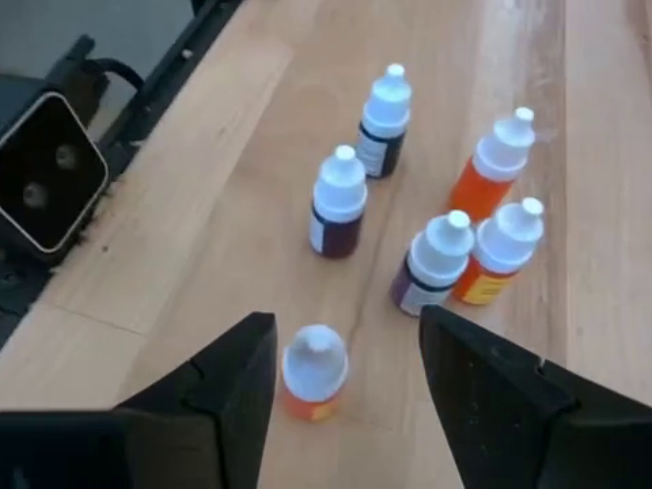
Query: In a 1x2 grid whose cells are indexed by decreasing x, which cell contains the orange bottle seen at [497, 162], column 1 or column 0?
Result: column 0
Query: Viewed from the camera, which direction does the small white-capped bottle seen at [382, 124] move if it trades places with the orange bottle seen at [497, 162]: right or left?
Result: right
